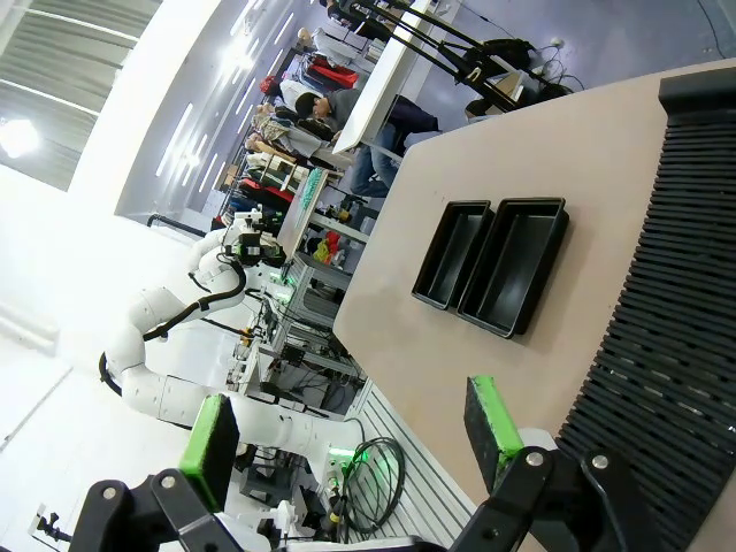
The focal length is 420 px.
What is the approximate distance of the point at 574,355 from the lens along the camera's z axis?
40.9 cm

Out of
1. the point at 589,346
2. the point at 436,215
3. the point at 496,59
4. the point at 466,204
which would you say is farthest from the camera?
the point at 496,59

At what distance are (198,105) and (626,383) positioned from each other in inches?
223.54

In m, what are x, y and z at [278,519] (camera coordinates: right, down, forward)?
(-0.297, 0.766, 1.199)

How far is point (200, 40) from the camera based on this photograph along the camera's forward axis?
3593 millimetres

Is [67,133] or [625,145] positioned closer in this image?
[625,145]

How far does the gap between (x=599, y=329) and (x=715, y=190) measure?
189 millimetres

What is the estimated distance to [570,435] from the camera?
34.8 cm

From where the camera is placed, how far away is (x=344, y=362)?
2.75m

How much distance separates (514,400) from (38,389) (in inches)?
166.45

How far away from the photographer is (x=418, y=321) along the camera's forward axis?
2.510 feet

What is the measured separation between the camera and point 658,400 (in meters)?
0.28

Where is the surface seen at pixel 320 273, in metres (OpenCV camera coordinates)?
(-0.308, -0.083, 2.606)

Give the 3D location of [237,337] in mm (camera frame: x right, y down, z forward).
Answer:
(-938, 365, 2851)

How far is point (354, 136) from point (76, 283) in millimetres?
3345

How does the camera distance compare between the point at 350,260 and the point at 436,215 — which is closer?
the point at 436,215

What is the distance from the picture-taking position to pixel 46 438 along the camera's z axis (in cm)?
256.4

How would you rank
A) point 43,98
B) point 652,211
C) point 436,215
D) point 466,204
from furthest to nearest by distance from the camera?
point 43,98, point 436,215, point 466,204, point 652,211

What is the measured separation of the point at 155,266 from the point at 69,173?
1379 millimetres

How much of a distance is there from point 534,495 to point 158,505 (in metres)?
0.09

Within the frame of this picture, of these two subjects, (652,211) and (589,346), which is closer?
(652,211)

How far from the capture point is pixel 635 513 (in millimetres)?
72

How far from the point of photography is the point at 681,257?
0.987ft
